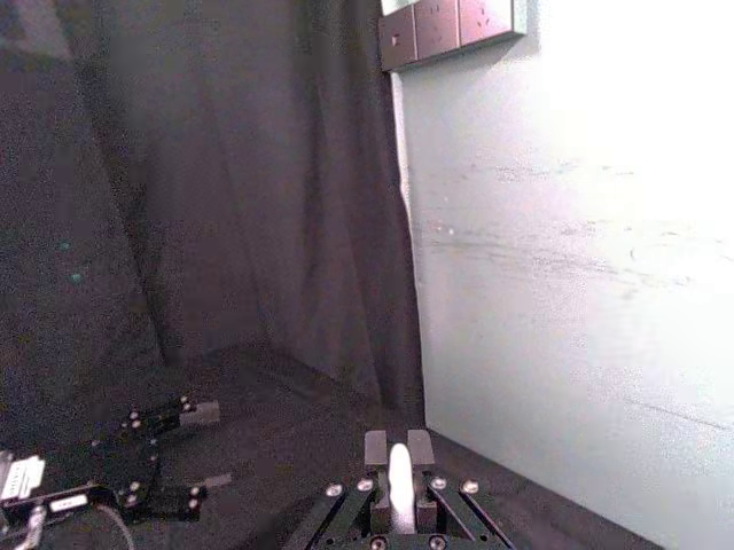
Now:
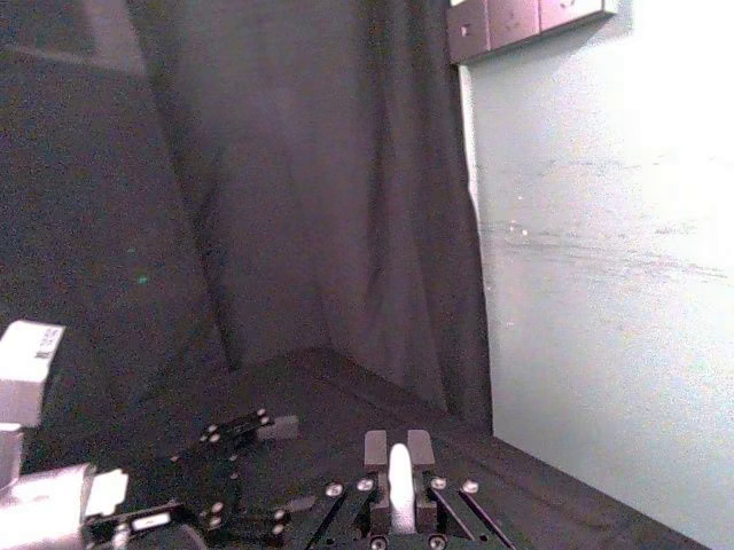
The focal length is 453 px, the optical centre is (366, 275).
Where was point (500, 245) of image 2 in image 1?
[429, 244]
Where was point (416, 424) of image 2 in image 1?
[342, 411]
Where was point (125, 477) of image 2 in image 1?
[42, 462]
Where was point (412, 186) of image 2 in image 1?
[346, 186]
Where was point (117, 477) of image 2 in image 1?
[34, 462]
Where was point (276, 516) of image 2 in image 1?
[193, 491]
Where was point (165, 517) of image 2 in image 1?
[83, 498]
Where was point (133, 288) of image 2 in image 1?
[66, 285]
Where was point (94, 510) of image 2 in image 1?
[10, 494]
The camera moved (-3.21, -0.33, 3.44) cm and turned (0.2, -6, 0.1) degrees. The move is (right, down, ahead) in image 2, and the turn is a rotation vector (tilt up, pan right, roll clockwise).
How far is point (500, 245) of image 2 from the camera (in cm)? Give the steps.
In image 1: (429, 244)
Lens distortion: small
Corrected for the turn = (429, 244) rotated by (-0.2, 6, -0.1) degrees = (478, 245)
Disparity in x = 478 − 500 = -22 px
Pixels from centre = 478 − 366 = 112 px
Depth = (focal length × move right − pixels from centre × move ahead) / disparity = (453 × (-3.21) − 112 × 3.44) / (-22) = (-1454.13 − 385.28) / (-22) = -1839.41 / (-22) = 83.6 cm
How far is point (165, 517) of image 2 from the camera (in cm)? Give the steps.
In image 1: (83, 498)
Lens distortion: small
Corrected for the turn = (83, 498) rotated by (-0.2, 6, -0.1) degrees = (145, 488)
Disparity in y = 488 − 517 = -29 px
Pixels from centre = 488 − 275 = 213 px
Depth = (focal length × move down − pixels from centre × move ahead) / disparity = (453 × (-0.33) − 213 × 3.44) / (-29) = (-149.49 − 732.72) / (-29) = -882.21 / (-29) = 30.4 cm
